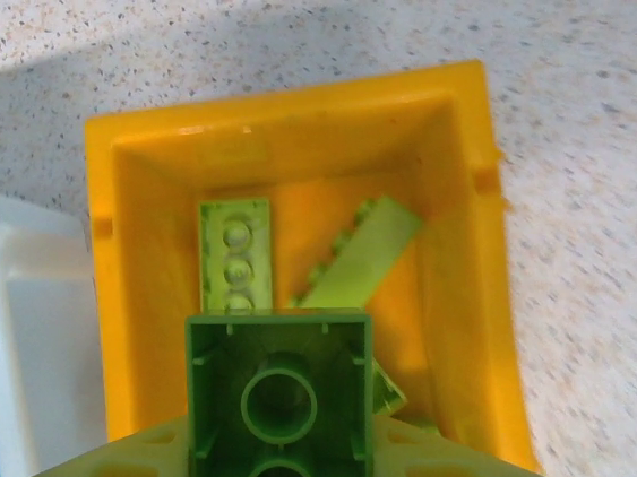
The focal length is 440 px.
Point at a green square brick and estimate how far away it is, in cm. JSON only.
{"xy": [281, 386], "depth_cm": 7.8}
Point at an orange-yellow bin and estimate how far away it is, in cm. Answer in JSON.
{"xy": [409, 137], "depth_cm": 14.9}
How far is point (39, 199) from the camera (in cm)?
22.0
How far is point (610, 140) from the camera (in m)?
0.190
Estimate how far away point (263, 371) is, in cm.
7.0
